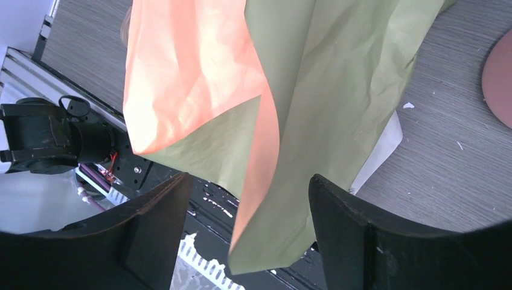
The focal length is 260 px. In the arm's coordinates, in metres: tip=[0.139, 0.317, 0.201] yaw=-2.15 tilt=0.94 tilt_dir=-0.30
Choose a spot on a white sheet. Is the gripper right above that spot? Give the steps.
White sheet: at (386, 145)
Spot straight below the gripper: (304, 165)
Gap right in the picture ≈ 0.091 m
Gap up in the picture ≈ 0.023 m
Picture right, in the arm's axes = (cos(yaw), sin(yaw)) = (cos(-2.15), sin(-2.15)) = (-0.547, -0.837)
Picture up, in the arm's axes = (-sin(yaw), cos(yaw)) = (0.837, -0.547)
Move = gap right * picture right + gap up * picture up = 0.091 * (-0.547, -0.837) + 0.023 * (0.837, -0.547) = (-0.031, -0.089) m
Target = tip + move = (0.139, 0.317) + (-0.031, -0.089) = (0.108, 0.228) m
Distance to move = sqrt((-0.031)^2 + (-0.089)^2) = 0.094 m
Lined up (within 0.02 m)? 0.094 >= 0.02, so no
